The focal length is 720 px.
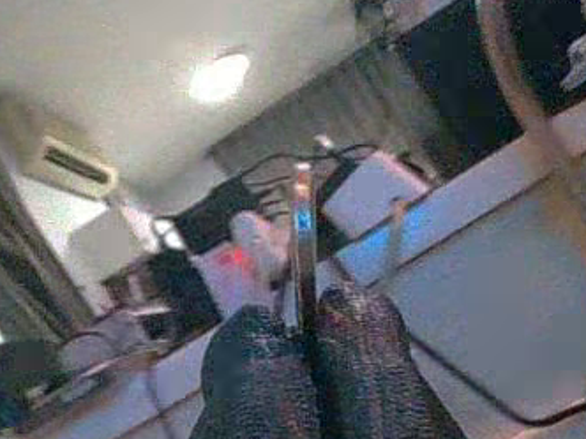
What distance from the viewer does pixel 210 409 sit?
73 mm

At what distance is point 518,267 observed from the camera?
0.54 m

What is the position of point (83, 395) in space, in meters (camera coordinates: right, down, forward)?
(-0.155, 0.131, 0.508)

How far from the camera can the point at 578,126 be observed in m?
0.54

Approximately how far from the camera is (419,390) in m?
0.07

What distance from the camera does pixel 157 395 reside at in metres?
0.54

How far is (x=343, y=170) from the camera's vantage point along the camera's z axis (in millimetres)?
538

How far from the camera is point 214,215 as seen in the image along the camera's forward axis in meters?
0.59

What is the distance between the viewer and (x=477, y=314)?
541 millimetres

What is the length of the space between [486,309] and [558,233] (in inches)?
3.08

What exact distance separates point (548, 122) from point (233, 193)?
0.24 meters

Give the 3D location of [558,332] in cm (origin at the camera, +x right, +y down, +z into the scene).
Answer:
(19.9, 8.6, 53.6)

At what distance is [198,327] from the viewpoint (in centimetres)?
60.2

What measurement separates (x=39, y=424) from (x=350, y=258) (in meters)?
0.27

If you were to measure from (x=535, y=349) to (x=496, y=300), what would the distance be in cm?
4.7

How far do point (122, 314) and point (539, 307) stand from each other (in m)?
0.62

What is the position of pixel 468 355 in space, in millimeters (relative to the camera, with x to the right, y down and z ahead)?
(133, 104, 539)
